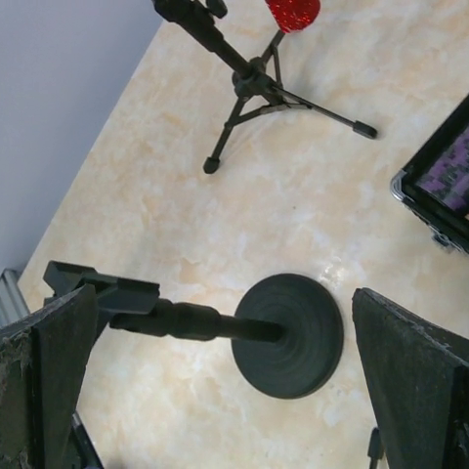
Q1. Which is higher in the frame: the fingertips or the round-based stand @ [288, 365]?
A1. the fingertips

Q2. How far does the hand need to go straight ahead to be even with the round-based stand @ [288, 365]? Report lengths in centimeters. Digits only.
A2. 6.9

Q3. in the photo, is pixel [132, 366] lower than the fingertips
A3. yes

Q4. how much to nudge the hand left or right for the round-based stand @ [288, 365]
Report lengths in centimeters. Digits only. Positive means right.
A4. 4.9

